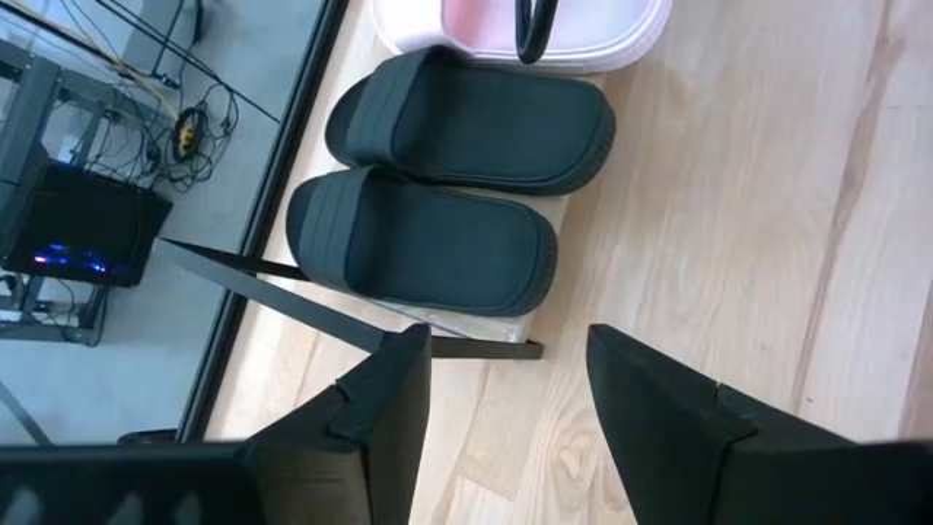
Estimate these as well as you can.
What's the along-axis gap between the gripper tips and the pale pink slide at (607,29), in cm?
Answer:
22.6 cm.
Break down the path from the hand to the black slide at (477,126) into its three gripper-frame parts. Measure in cm.
Answer:
Left: 0.6 cm / up: 3.6 cm / forward: 24.0 cm.
To line the hand up with the pale pink slide at (607,29), how far left or right, and how far up or down, in cm?
Answer:
Right: 7.4 cm / up: 9.4 cm.
